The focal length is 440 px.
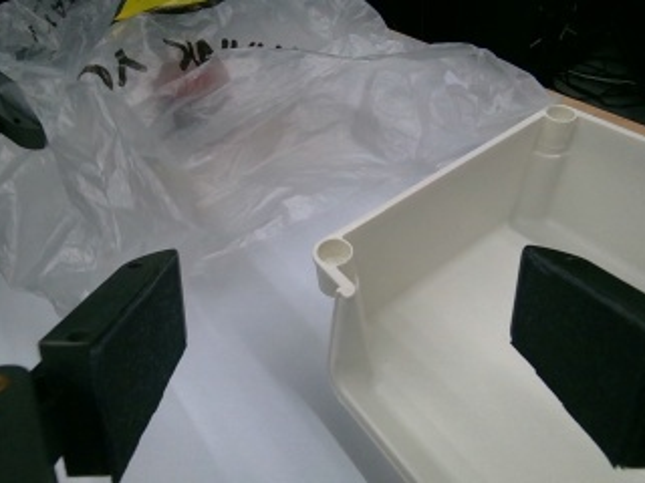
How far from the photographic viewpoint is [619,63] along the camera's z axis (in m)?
1.758

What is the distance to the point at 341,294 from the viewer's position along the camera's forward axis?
189mm

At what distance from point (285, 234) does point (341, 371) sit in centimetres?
13.9

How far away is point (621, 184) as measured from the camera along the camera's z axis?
263 millimetres

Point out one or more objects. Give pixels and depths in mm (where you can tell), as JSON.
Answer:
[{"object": "bag", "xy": [218, 121]}, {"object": "bin", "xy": [478, 172], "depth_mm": 258}]

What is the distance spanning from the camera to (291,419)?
0.238 meters

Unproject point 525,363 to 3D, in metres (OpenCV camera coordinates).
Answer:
(0.113, 0.068, 0.247)

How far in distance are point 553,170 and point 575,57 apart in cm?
183.5

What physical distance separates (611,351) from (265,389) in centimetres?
20.8

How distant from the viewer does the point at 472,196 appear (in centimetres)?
26.8

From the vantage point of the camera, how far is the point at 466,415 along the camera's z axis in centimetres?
23.0

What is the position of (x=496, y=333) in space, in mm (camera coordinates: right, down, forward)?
(103, 54, 261)

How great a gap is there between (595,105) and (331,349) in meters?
1.755

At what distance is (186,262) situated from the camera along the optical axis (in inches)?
12.57

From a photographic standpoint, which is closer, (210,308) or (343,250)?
(343,250)

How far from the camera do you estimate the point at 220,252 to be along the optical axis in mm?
325

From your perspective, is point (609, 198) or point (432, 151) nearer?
point (609, 198)

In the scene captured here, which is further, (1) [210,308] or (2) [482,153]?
(1) [210,308]
